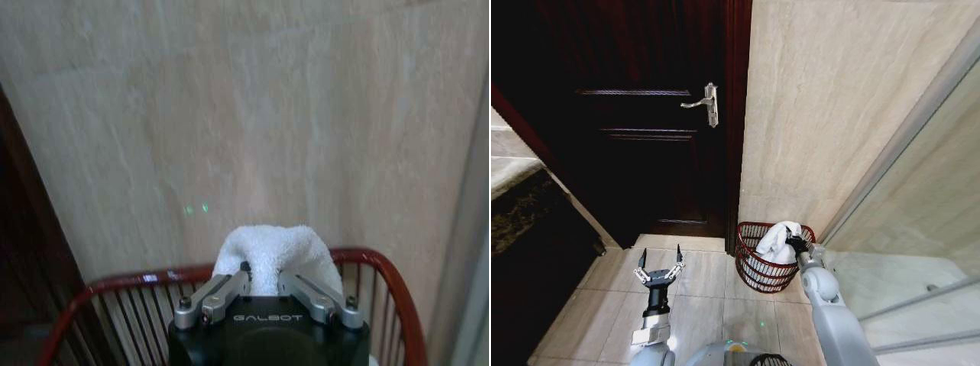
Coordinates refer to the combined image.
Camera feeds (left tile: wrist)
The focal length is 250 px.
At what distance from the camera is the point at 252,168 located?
28.8cm

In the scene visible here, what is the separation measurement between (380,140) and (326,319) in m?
0.201

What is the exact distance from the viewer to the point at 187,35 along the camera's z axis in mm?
240

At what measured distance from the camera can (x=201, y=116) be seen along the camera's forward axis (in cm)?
26.8

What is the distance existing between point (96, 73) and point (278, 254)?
0.231m

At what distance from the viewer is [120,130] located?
0.274 metres

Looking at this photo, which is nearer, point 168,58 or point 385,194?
point 168,58

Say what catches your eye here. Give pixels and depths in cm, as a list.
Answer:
- towel (267, 246): 18.1 cm

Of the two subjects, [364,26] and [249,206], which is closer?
[364,26]

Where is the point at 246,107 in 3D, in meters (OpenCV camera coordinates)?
(0.000, -0.064, 0.263)

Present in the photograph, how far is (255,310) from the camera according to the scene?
0.139 meters

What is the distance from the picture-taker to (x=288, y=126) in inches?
10.60

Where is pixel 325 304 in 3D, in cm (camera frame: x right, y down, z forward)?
(4.2, 4.7, 13.1)

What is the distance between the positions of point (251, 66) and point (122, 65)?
0.132 m

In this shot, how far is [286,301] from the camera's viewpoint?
0.149 m

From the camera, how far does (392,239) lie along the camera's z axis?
317 millimetres

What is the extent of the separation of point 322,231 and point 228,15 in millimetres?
217
